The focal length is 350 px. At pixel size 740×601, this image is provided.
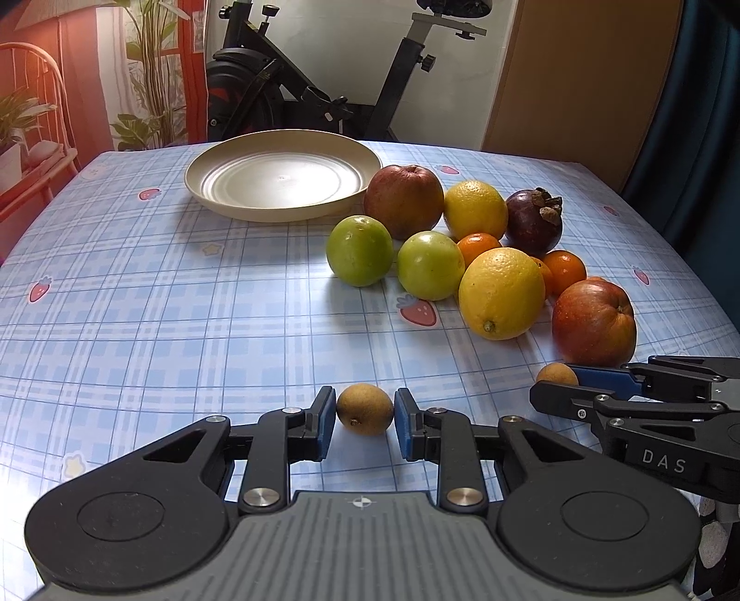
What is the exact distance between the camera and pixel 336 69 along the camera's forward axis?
1080 mm

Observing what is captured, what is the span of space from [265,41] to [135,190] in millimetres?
871

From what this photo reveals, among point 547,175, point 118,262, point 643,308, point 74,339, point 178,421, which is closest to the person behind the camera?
point 178,421

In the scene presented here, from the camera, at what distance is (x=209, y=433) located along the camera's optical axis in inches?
3.38

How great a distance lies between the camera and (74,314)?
0.633 ft

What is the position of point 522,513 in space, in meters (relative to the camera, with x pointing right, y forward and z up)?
(0.030, 0.052, -0.038)

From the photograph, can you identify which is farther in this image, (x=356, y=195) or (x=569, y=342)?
(x=356, y=195)

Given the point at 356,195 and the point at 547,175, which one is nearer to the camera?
the point at 356,195

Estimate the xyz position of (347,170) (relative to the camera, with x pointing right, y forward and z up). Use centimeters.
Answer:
(-1.7, 35.1, 15.2)

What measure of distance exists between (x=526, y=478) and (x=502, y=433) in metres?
0.023

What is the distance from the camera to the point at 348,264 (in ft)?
0.706

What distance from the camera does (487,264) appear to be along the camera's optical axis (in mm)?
194

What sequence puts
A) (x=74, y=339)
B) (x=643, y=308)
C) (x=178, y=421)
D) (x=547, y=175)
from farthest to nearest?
1. (x=547, y=175)
2. (x=643, y=308)
3. (x=74, y=339)
4. (x=178, y=421)

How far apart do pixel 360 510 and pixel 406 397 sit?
0.258ft

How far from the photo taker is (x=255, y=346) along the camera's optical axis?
7.79 inches

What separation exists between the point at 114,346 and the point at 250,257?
12.1cm

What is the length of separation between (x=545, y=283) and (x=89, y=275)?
362 mm

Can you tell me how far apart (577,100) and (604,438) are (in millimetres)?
638

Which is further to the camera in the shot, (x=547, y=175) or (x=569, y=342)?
(x=547, y=175)

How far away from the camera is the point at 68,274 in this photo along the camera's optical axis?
21.8 centimetres

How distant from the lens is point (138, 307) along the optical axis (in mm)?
205

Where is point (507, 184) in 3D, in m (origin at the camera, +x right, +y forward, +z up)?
(0.184, 0.394, 0.162)

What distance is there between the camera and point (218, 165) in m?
0.322
